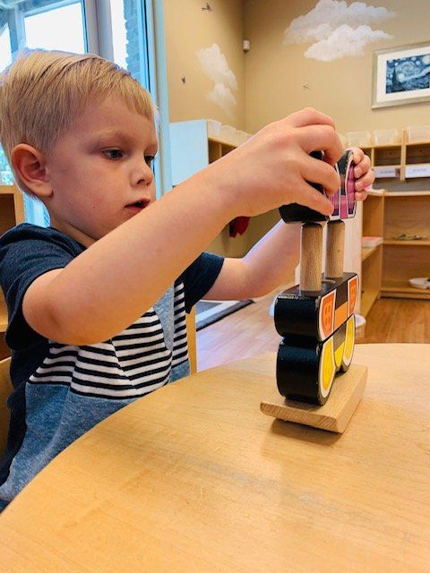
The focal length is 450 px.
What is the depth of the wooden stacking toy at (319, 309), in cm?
42.3
